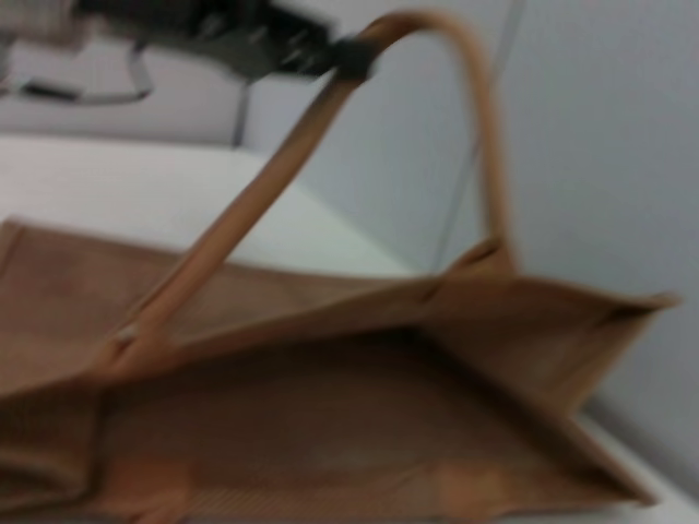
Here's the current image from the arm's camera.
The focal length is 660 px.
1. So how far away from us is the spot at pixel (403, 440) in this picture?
Roughly 38.6 centimeters
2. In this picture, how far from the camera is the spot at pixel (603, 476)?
Roughly 40.4 centimeters
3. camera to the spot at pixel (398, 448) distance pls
Roughly 37.8 centimeters
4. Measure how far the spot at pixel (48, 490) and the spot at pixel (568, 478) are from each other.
Roughly 28.0 centimeters
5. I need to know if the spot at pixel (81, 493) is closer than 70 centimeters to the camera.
Yep
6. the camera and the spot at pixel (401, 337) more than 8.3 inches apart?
Yep
